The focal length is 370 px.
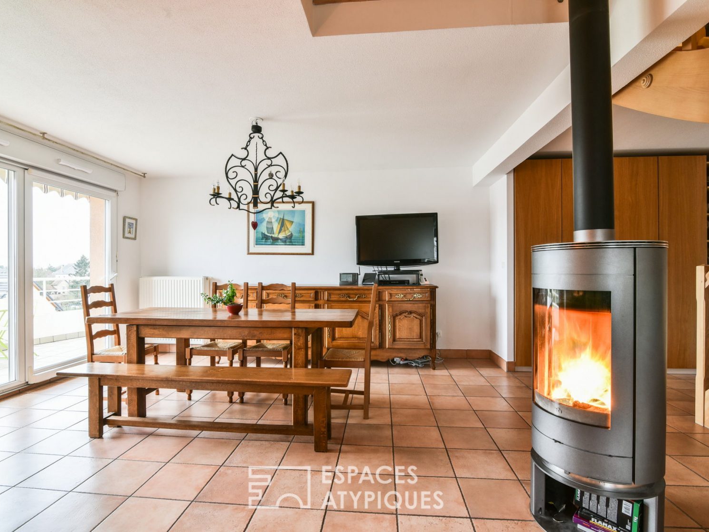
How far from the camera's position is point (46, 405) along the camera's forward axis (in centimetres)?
295

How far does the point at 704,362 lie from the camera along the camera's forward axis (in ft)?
8.83

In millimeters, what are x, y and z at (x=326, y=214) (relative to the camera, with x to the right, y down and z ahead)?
(-360, -661, 4786)

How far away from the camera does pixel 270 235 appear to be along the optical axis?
191 inches

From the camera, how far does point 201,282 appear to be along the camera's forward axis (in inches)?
187

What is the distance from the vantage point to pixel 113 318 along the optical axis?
102 inches

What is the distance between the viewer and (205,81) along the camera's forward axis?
2392 mm

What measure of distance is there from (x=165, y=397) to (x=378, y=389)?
1.89m

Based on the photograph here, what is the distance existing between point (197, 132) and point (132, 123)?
0.52 m

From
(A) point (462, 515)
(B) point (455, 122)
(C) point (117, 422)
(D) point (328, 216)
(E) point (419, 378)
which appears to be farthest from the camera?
(D) point (328, 216)

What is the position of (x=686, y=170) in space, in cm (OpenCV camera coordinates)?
(343, -99, 391)

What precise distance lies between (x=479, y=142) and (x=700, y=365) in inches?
98.4

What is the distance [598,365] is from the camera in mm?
1455

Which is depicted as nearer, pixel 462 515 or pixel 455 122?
pixel 462 515

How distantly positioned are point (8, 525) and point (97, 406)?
34.4 inches

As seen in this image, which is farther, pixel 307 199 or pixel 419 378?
pixel 307 199

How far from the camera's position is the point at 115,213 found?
4565 millimetres

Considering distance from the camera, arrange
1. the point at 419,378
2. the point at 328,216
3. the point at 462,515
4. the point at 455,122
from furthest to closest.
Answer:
the point at 328,216, the point at 419,378, the point at 455,122, the point at 462,515

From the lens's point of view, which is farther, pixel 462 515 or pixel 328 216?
pixel 328 216

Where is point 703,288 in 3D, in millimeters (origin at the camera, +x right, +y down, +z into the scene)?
(2499, 159, 2715)

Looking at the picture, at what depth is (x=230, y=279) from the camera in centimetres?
492

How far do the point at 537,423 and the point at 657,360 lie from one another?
1.74 feet

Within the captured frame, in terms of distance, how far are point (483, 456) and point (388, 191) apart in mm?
3302
